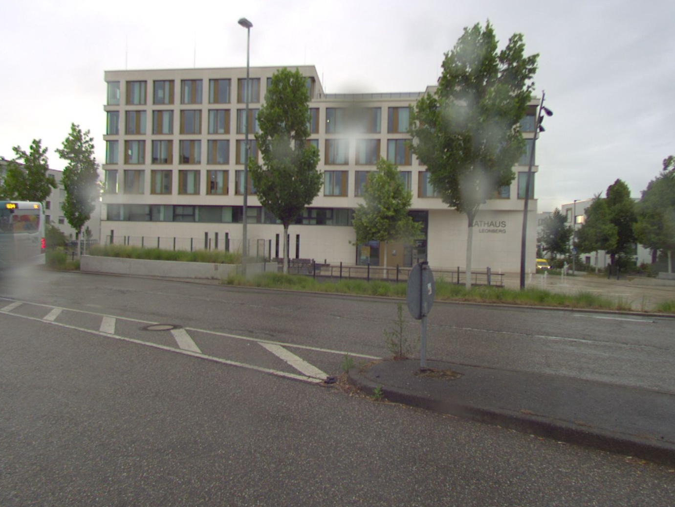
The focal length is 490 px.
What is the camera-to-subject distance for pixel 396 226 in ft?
92.4

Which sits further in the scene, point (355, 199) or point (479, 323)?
point (355, 199)

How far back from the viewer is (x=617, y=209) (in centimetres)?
7207

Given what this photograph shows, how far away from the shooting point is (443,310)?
11.8 metres

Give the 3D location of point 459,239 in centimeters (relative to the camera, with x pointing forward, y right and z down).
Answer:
(5202, 1267, -147)

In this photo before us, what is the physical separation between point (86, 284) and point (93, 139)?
1051cm

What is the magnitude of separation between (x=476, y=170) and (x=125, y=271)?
15727 mm

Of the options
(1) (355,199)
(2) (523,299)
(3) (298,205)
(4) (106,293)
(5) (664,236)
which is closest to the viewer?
(2) (523,299)

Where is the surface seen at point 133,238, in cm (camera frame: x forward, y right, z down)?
(5309, -2291, -160)

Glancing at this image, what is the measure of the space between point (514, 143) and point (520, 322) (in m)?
6.36

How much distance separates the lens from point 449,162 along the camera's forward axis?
47.6ft

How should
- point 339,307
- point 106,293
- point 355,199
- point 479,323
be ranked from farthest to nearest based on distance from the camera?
point 355,199, point 106,293, point 339,307, point 479,323

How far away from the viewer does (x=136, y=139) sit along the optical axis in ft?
173

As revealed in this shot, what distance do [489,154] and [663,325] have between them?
7747 mm

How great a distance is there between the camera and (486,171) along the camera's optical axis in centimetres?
1447

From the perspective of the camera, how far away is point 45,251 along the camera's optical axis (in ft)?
63.6

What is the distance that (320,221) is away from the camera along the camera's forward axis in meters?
58.6

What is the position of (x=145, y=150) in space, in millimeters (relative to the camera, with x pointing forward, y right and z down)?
(52737, -21398, -11102)

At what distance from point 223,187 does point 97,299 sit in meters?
40.5

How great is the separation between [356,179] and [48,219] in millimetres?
40031

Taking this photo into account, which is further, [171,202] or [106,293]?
[171,202]

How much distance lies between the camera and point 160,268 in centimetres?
2057

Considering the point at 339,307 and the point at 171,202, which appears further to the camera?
the point at 171,202
